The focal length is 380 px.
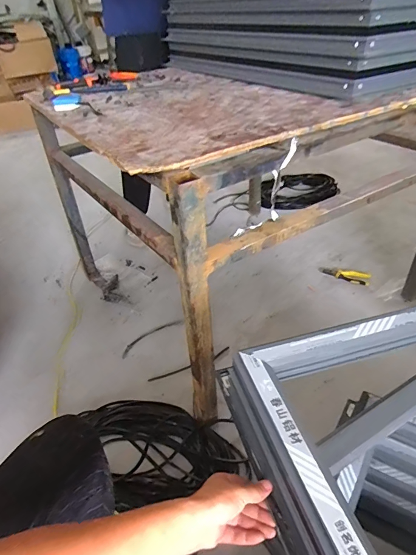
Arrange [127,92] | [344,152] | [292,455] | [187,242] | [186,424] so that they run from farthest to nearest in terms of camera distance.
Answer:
[344,152]
[127,92]
[186,424]
[187,242]
[292,455]

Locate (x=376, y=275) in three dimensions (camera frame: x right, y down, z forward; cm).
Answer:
(68.9, 0.2, 159.6)

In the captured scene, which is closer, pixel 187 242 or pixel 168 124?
pixel 187 242

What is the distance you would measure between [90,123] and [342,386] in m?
1.001

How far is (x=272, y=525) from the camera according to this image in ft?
1.469

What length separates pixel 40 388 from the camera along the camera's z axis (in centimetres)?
118.9

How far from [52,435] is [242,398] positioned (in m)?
0.286

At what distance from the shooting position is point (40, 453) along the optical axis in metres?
0.496

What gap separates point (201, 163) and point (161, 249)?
0.674 ft

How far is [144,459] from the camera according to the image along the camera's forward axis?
97.3 cm

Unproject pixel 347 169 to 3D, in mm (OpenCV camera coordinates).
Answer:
(830, -627, 2386)

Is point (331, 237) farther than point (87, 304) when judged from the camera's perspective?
Yes

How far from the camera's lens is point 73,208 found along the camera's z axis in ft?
4.973

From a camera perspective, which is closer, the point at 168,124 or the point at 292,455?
the point at 292,455

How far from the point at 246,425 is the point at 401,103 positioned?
0.806 m

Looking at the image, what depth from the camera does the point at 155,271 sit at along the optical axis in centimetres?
169.8

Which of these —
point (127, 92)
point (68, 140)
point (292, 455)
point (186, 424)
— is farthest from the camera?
point (68, 140)

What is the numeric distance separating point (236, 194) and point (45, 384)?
1418 mm

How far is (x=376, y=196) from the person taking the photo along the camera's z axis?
1.000m

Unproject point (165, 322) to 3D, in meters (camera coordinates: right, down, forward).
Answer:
(-0.162, 0.177, 1.438)

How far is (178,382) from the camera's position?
3.972 feet

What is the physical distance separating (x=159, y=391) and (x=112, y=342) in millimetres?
301

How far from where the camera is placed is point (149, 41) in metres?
1.606
